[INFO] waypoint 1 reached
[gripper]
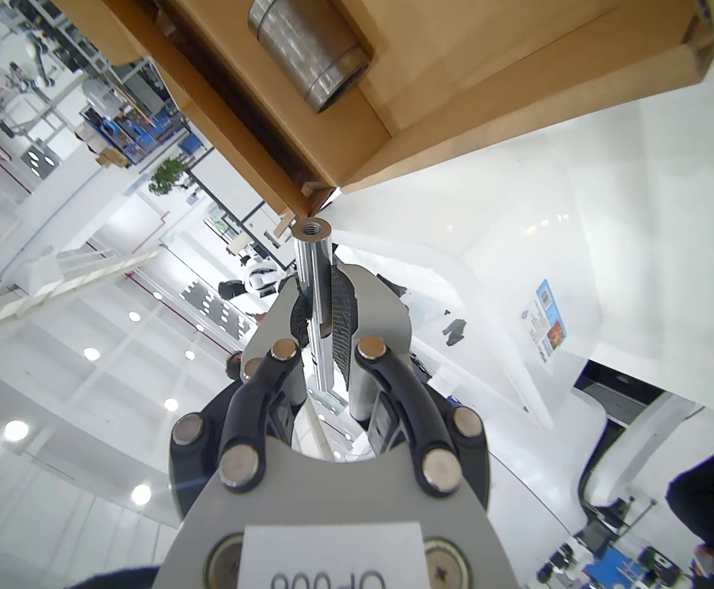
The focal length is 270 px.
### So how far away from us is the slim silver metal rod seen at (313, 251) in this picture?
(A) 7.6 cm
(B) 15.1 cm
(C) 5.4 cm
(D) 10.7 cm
D

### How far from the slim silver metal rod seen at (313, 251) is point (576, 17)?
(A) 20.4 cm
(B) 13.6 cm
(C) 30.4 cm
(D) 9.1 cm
B

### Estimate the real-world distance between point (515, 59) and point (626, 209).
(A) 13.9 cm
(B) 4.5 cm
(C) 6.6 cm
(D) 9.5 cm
D

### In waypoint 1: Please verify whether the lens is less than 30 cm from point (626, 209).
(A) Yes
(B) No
A

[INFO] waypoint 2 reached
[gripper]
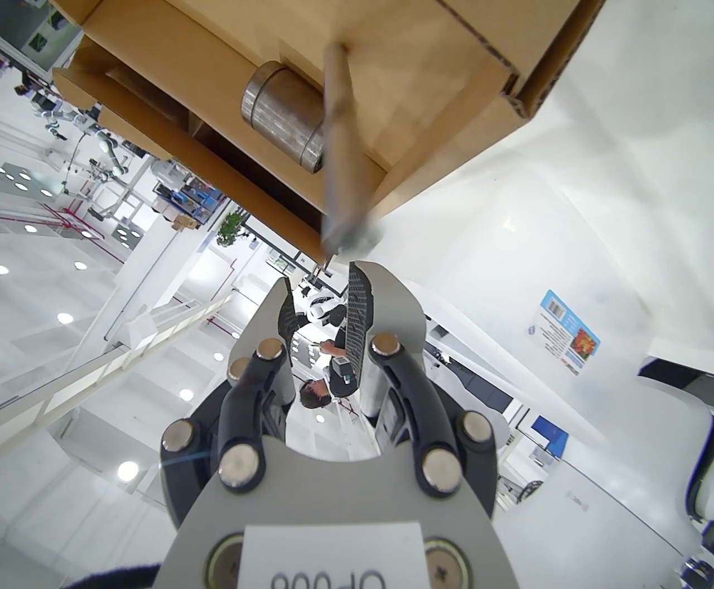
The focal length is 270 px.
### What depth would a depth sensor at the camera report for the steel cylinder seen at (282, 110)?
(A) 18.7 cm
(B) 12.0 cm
A

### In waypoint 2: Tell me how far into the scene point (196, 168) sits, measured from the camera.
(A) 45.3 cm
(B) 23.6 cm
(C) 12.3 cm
B

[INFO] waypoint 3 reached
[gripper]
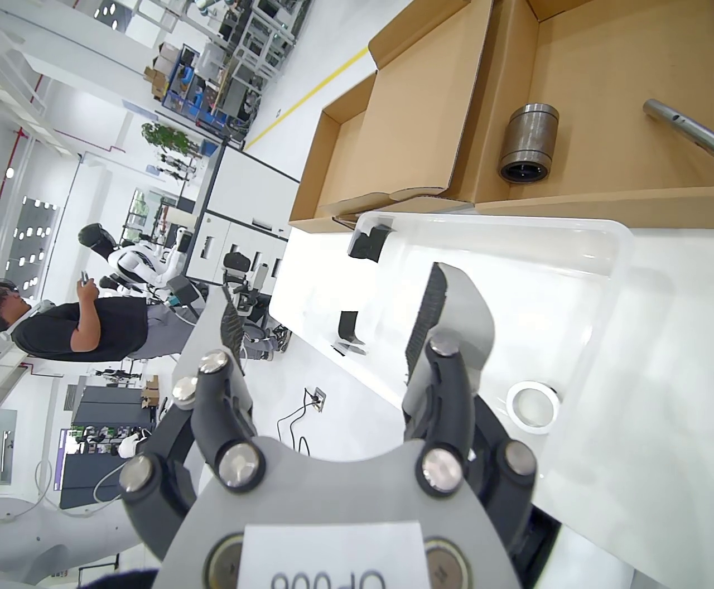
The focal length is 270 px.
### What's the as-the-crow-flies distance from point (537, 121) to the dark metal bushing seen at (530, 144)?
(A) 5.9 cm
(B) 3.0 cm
B

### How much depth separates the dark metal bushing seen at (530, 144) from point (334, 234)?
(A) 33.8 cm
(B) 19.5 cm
A

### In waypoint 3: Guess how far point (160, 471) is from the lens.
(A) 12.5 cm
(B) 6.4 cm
B

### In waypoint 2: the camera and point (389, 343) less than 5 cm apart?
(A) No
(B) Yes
A

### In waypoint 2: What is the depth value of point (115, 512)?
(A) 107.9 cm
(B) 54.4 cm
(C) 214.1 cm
C

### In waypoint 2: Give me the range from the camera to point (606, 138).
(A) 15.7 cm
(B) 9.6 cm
B

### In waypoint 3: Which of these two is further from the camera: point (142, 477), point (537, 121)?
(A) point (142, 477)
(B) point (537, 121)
B

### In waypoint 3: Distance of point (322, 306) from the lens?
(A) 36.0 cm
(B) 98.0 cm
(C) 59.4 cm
C

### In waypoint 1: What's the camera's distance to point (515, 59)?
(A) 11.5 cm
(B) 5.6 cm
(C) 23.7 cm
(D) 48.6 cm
A

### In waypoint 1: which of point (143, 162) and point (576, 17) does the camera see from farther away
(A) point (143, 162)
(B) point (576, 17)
A

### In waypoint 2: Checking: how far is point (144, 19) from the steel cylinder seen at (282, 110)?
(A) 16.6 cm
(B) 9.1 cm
A

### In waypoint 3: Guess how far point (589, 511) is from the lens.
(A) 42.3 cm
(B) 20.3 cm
B

